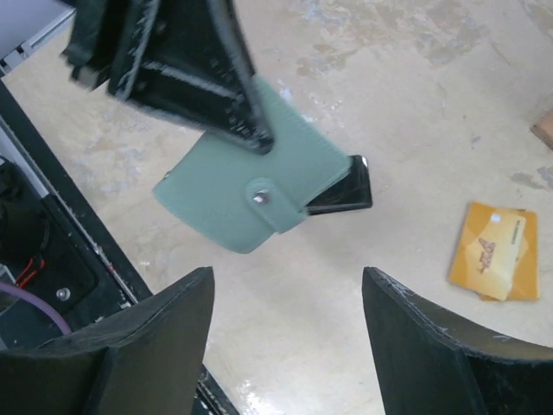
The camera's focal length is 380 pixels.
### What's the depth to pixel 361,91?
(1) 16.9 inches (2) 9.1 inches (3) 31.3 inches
1

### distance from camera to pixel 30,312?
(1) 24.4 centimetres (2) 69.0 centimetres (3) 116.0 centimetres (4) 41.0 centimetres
4

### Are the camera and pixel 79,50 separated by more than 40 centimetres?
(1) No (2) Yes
1

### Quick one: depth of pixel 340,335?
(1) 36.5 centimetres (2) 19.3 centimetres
1

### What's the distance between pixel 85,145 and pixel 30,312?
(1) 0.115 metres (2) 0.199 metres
2

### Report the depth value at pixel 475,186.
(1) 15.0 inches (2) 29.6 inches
1

